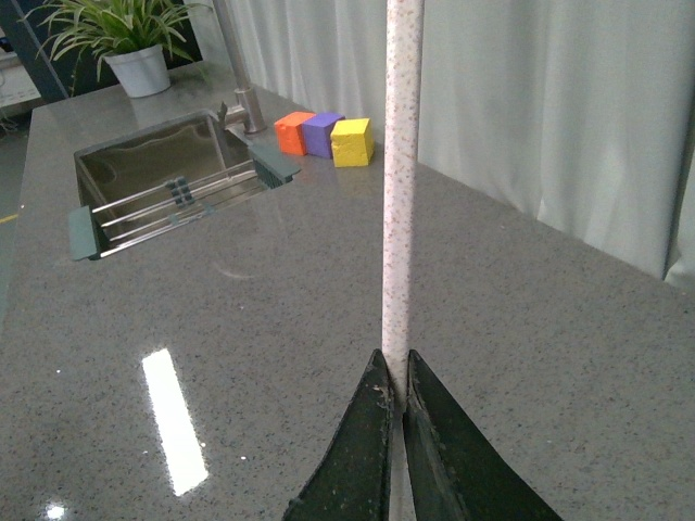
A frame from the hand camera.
The spot at (439, 46) closer than the spot at (36, 153)? Return a boolean.
true
The spot at (570, 493) closer than the spot at (432, 493)? Return a boolean.
false
The spot at (675, 337) closer than the spot at (496, 284)? Return a boolean.
true
Tell me the distance from the camera to the spot at (601, 445).
approximately 0.316 metres
Estimate the true distance between the spot at (36, 153) and the spot at (496, 284).
approximately 1.255 metres
How far off is the spot at (570, 493) from the spot at (675, 337)?
approximately 0.188 metres
